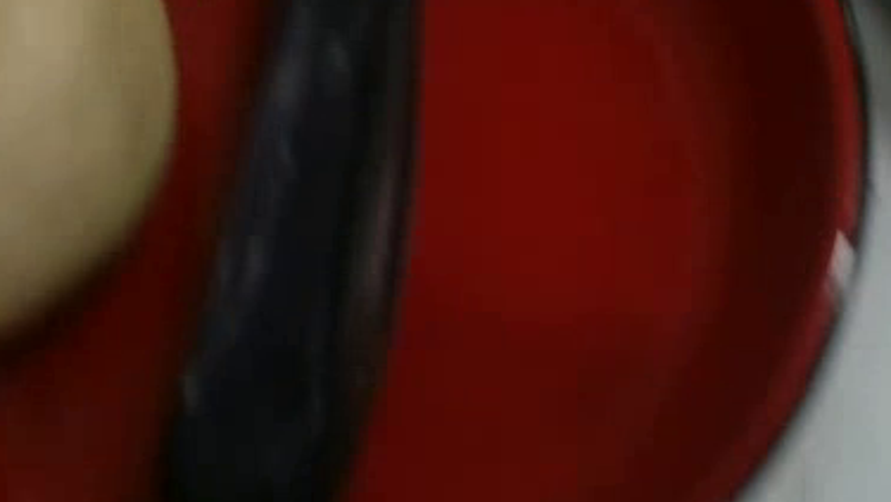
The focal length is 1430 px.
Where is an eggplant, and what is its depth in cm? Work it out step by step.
Location: (305, 208)
Edge pixels: (237, 166), (409, 204)
Apparent span = sqrt((409 - 237)^2 + (204 - 166)^2) = 176 px
Actual span ≈ 3.7 cm
Distance from the camera = focal length * actual span / apparent span = 1430 * 3.7 / 176 = 30.1 cm
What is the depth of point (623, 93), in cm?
33.3
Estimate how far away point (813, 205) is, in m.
0.30
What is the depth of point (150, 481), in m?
0.31
